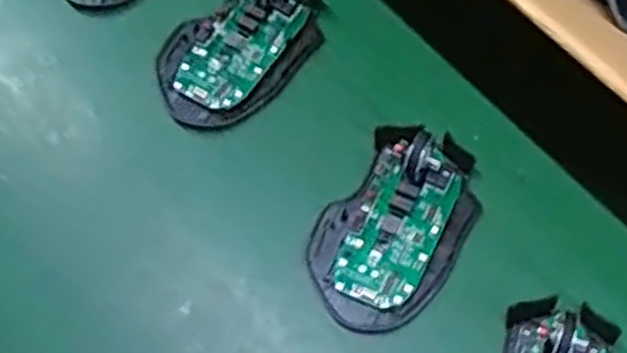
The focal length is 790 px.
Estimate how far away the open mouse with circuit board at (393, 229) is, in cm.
41.6
